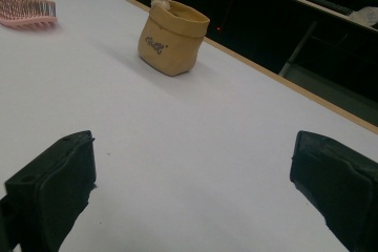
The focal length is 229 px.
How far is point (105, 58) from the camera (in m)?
0.304
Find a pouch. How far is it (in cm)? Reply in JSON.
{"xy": [172, 40], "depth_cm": 28.2}
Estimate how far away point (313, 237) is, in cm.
17.6
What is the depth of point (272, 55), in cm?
155.8
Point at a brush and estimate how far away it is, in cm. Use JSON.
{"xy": [17, 13], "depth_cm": 31.0}
